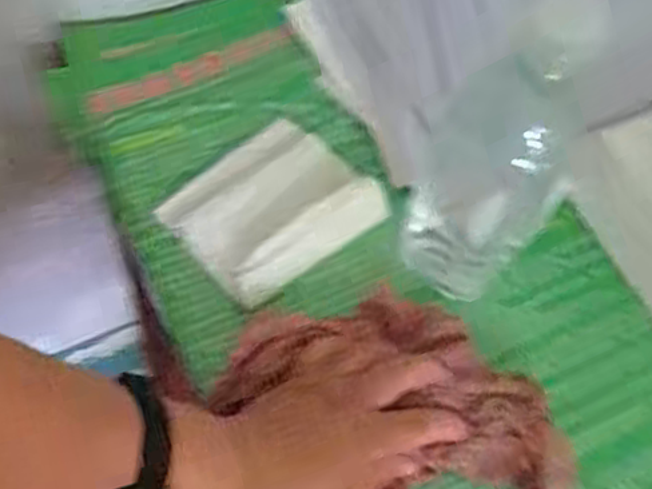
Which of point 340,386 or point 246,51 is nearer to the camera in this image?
point 340,386

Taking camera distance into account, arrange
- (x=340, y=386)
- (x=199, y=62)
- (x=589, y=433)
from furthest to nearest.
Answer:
(x=199, y=62)
(x=589, y=433)
(x=340, y=386)

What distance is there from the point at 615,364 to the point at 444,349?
0.125 m

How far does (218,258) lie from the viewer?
632 millimetres

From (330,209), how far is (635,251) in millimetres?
219

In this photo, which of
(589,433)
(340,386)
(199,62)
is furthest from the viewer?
(199,62)

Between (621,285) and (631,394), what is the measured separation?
8.2 centimetres

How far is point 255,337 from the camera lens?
0.586 meters

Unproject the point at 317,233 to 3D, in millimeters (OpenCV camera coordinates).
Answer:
(-6, -8, 633)

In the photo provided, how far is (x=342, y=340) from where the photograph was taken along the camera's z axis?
57.3cm

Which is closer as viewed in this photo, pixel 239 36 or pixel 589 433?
pixel 589 433

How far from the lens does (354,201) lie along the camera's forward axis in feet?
2.121

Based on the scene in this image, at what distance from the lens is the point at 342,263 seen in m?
0.640

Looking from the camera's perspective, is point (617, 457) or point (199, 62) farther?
point (199, 62)

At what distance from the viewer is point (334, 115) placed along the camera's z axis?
2.334 feet

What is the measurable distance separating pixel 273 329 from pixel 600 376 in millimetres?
226

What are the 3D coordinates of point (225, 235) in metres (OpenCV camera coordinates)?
(-0.072, -0.006, 0.639)

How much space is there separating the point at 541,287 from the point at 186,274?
254mm

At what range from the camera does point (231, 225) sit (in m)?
0.641

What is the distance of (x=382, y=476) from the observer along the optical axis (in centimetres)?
54.9

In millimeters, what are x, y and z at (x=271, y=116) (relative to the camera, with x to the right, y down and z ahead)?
(-43, -99, 711)

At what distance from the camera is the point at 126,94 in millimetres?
715

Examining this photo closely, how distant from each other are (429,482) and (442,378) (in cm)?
6.5
